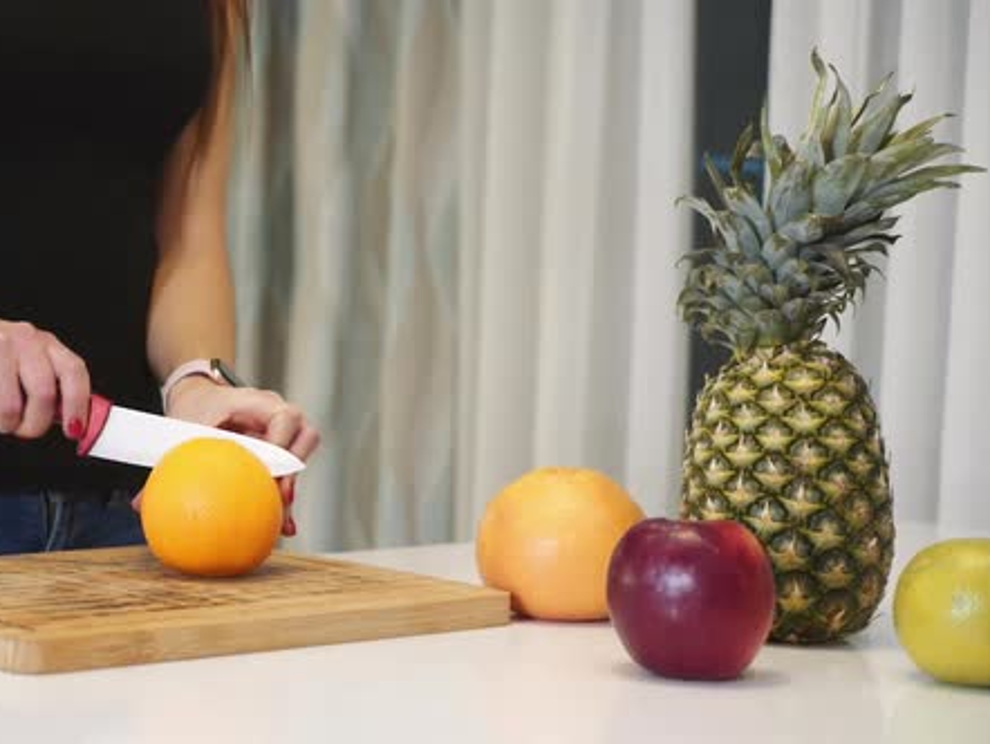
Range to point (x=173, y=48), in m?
1.715 m
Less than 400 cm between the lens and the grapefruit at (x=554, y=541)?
yes
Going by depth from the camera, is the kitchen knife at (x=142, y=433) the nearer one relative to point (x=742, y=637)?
no
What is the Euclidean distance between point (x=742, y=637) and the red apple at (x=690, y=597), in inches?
1.3 in
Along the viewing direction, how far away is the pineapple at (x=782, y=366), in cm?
136.6 cm
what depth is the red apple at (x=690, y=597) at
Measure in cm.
124.7 cm
